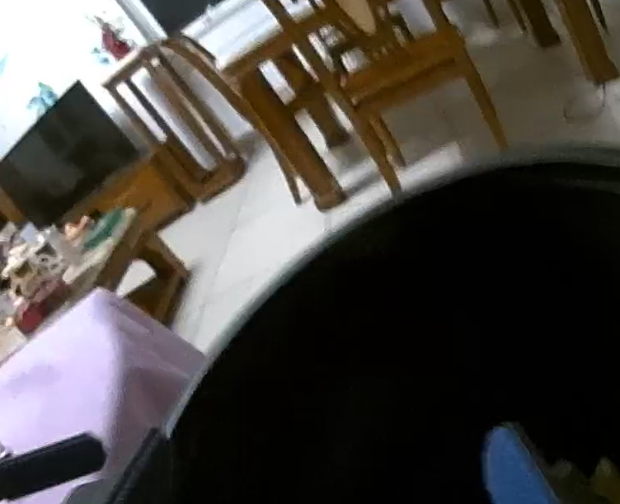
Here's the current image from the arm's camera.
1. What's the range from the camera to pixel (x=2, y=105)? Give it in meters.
Looks like 3.536 meters.
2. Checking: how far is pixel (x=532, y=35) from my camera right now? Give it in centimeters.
Somewhere near 242.1 centimeters.
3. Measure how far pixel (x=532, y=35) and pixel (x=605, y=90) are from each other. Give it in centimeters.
Best guess: 91.1 centimeters.
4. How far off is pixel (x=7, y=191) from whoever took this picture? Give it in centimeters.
Its depth is about 360.2 centimeters.
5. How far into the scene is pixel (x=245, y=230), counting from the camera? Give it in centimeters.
Maybe 259.8 centimeters.
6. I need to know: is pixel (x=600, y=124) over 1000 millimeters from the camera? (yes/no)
yes
